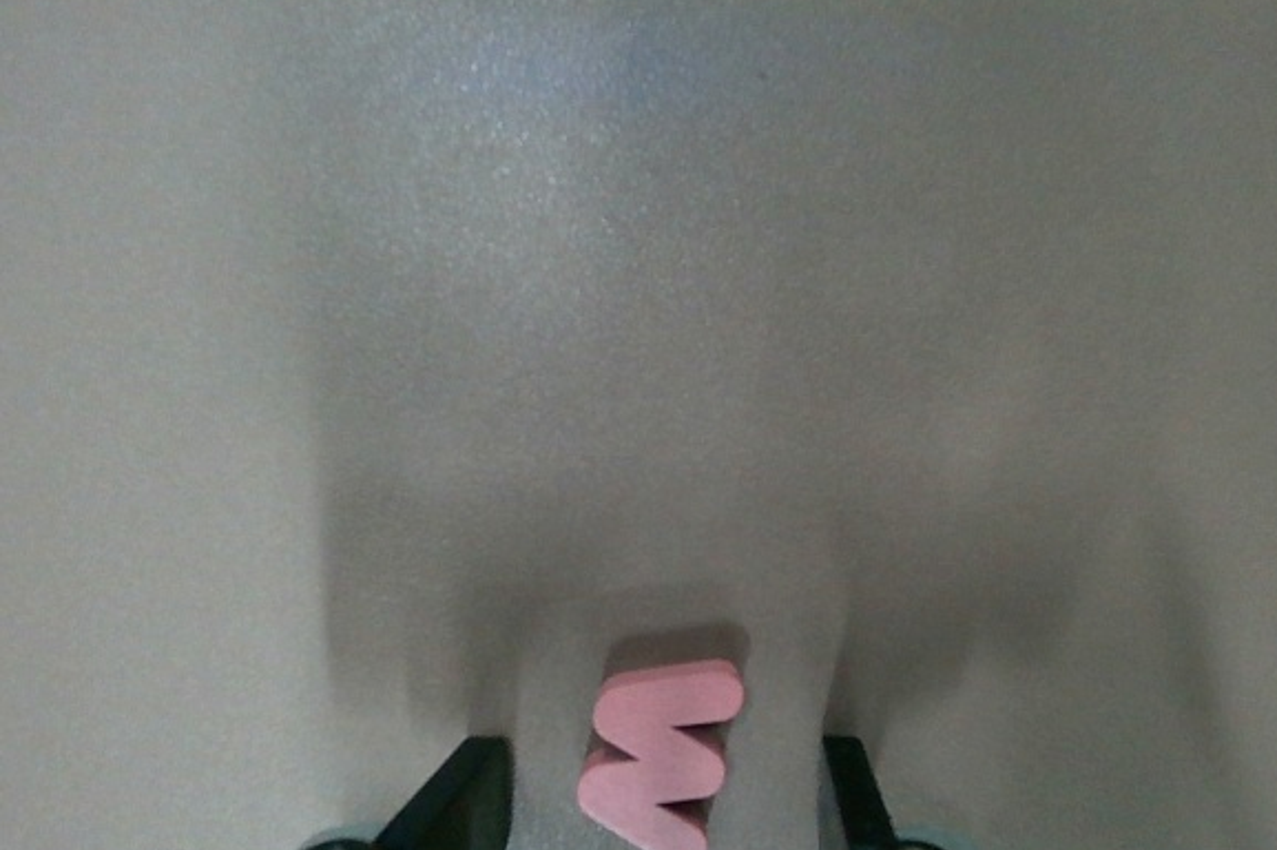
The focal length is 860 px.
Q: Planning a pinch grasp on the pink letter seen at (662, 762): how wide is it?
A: 2.4 centimeters
